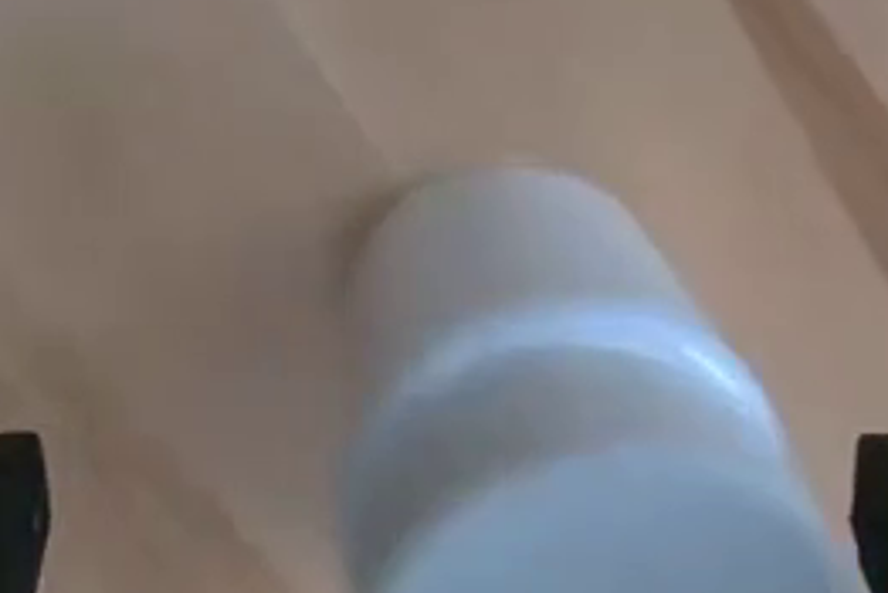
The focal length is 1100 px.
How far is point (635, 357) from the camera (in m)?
0.084
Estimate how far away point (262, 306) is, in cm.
14.2
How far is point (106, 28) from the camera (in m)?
0.131
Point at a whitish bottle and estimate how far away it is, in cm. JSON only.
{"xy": [577, 520], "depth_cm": 7.2}
